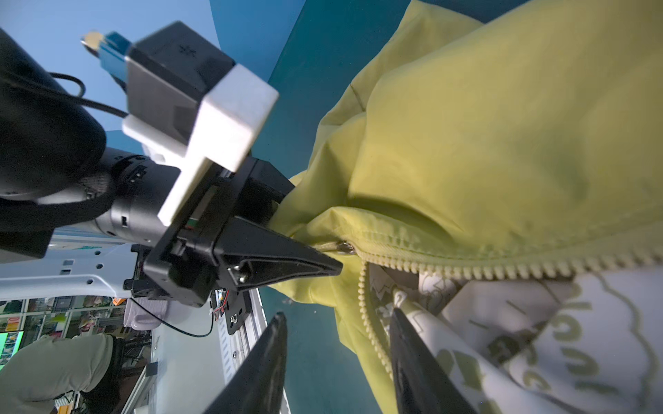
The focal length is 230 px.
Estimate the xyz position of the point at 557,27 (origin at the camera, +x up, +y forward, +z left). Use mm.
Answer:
(55, 83, -80)

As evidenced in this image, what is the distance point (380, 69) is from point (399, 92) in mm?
125

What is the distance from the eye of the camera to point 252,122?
8.4 cm

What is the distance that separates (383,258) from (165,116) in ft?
0.356

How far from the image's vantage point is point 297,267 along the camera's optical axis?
14.6 centimetres

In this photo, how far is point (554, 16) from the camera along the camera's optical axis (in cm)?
8.4

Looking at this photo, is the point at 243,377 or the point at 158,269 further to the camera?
the point at 158,269

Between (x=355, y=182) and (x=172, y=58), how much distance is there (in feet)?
0.329

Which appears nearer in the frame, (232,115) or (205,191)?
(232,115)

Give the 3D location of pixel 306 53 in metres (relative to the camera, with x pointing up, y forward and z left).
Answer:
(0.239, 0.429, 0.051)

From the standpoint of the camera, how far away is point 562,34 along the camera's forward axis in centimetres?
8.2

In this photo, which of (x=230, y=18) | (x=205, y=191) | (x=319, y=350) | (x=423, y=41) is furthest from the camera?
(x=230, y=18)

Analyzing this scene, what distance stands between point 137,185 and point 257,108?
124 millimetres

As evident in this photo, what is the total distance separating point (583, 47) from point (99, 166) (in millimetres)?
251

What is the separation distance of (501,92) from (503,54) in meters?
0.014

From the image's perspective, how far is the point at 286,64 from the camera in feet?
1.572

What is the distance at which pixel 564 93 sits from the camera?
0.264 feet

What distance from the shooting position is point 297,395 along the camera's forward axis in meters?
0.269

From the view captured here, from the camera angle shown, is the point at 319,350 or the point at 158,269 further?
the point at 319,350

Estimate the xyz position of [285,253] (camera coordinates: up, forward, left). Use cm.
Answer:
(-3.3, 13.6, 2.9)

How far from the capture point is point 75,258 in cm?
30.5

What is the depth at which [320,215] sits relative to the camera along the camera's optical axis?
142 mm

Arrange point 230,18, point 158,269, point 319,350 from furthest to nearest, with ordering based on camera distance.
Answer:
point 230,18 > point 319,350 > point 158,269
